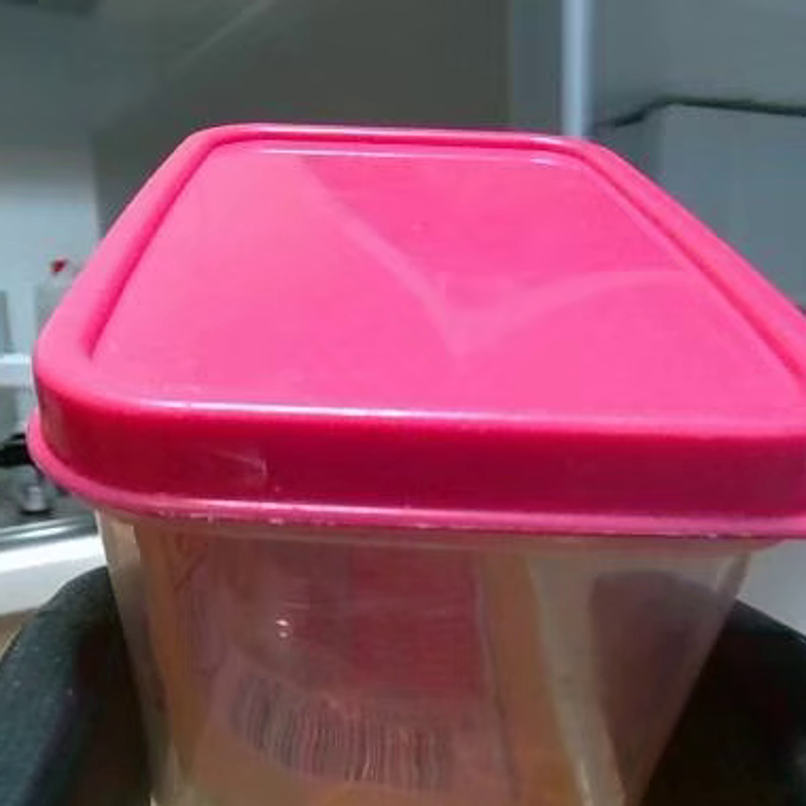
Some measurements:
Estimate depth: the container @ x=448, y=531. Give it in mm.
58 millimetres.
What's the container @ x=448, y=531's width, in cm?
6.6 centimetres.
